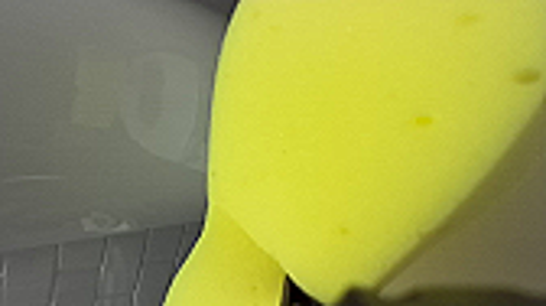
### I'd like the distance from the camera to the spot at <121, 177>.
40.2 centimetres

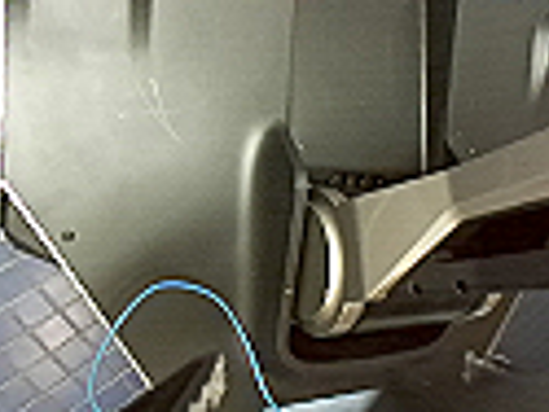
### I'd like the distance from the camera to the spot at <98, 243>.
31.5 centimetres

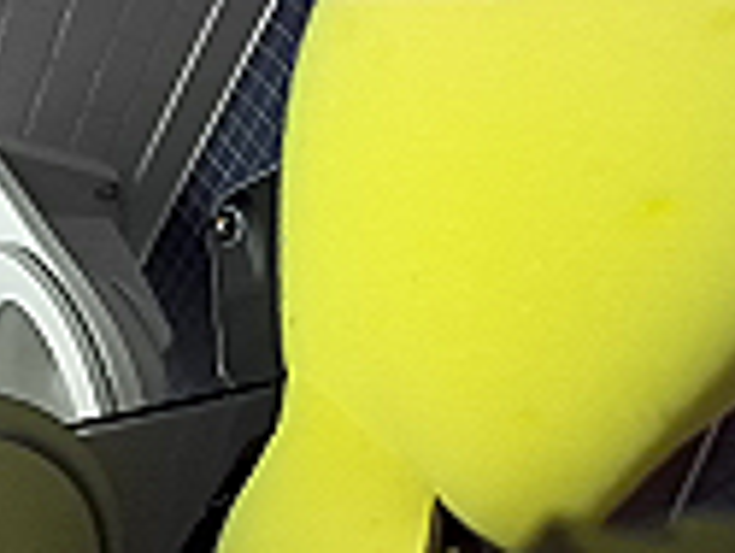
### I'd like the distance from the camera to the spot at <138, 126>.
106.5 centimetres

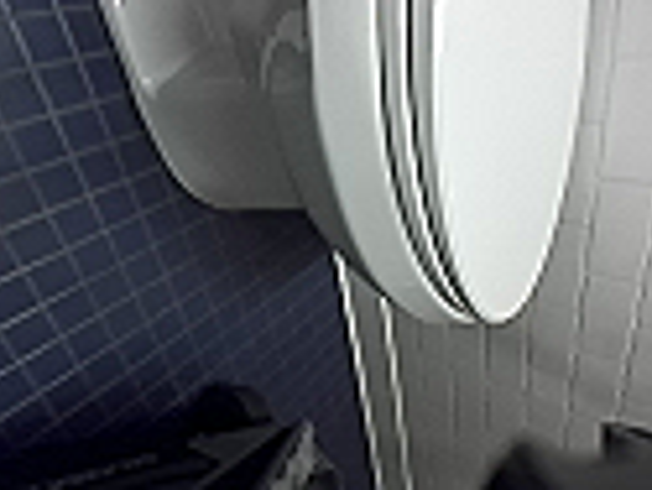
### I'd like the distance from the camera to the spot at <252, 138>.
54.9 centimetres

